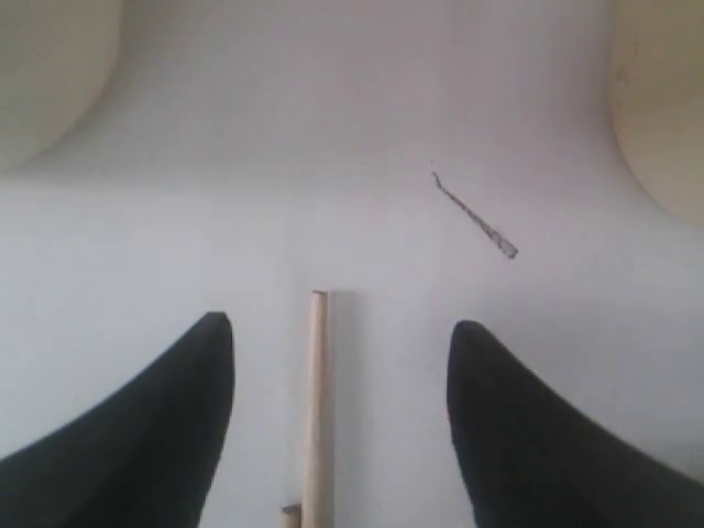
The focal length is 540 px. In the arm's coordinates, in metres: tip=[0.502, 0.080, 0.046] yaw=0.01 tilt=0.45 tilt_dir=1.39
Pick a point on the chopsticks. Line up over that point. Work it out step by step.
Chopsticks: pixel (317, 397)
Going straight down, the gripper lands at: (331, 355)
Offset right in the picture ≈ -0.004 m
Offset up in the picture ≈ -0.013 m
Picture right, in the arm's axes = (cos(yaw), sin(yaw)) = (cos(0.01), sin(0.01)) = (1.000, 0.010)
Picture up, in the arm's axes = (-sin(yaw), cos(yaw)) = (-0.010, 1.000)
Move = offset right · picture right + offset up · picture up = -0.004 · (1.000, 0.010) + (-0.013) · (-0.010, 1.000) = (-0.004, -0.013) m
New position = tip + move = (0.502, 0.080) + (-0.004, -0.013) = (0.498, 0.067) m
Length of the move = √((-0.004)² + (-0.013)²) = 0.014 m
Lined up to begin with (within 0.02 m)? 0.014 < 0.02, so yes
